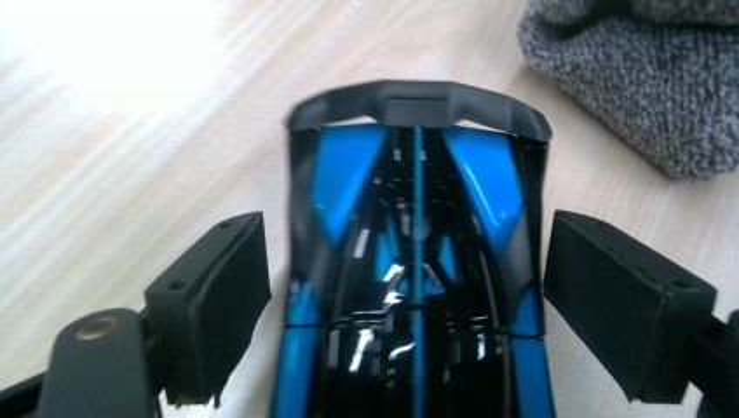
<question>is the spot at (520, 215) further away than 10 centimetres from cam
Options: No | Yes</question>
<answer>No</answer>
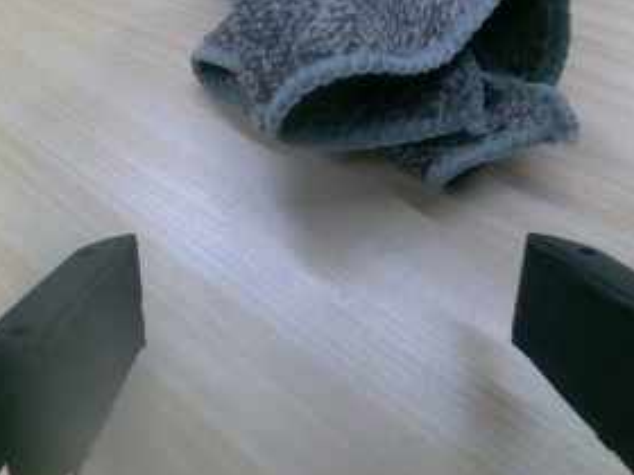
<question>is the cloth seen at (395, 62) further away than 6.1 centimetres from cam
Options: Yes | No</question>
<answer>Yes</answer>
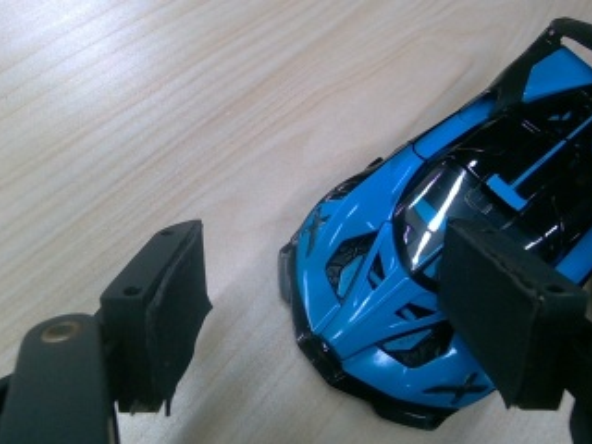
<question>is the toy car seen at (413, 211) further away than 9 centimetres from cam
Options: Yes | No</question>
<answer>Yes</answer>
